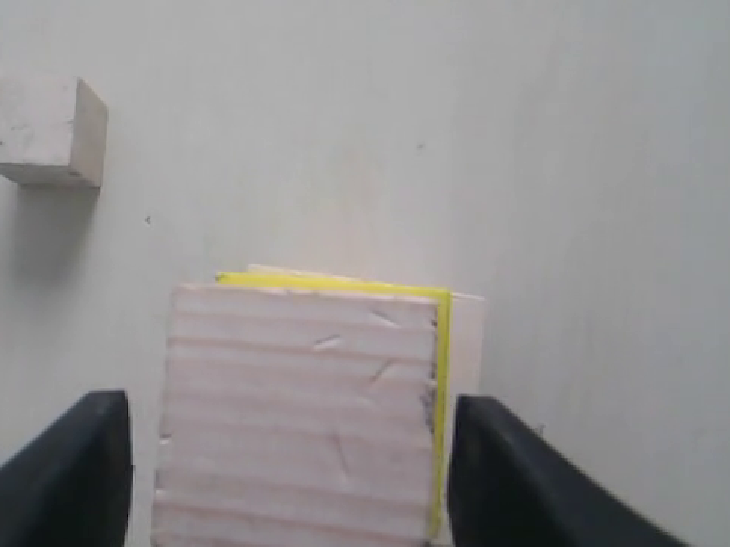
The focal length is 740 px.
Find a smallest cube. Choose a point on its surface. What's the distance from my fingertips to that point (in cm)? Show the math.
Where the fingertips would meet: at (300, 448), depth: about 12.0 cm
Smallest cube: at (46, 121), depth: about 30.5 cm
Forward = object depth - fingertip depth = 30.5 - 12.0 = 18.5 cm
Right of the fingertips: about -10.1 cm
Down from the fingertips: about -8.4 cm
Total distance = sqrt(forward^2 + right^2 + down^2) = sqrt(18.5^2 + (-10.1)^2 + (-8.4)^2) = 22.7 cm
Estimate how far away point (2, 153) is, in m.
0.30
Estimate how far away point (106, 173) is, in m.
0.34
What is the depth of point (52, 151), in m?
0.30
